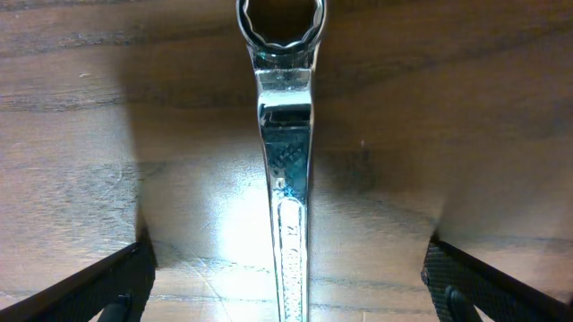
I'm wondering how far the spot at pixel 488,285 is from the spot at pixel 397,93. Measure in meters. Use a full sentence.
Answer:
Measured point to point, the spot at pixel 397,93 and the spot at pixel 488,285 are 0.050 meters apart.
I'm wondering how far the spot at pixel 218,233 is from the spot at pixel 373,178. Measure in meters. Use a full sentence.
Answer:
Measured point to point, the spot at pixel 373,178 and the spot at pixel 218,233 are 0.051 meters apart.
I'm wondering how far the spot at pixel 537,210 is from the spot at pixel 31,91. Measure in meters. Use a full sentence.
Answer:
Measured point to point, the spot at pixel 31,91 and the spot at pixel 537,210 are 0.146 meters apart.
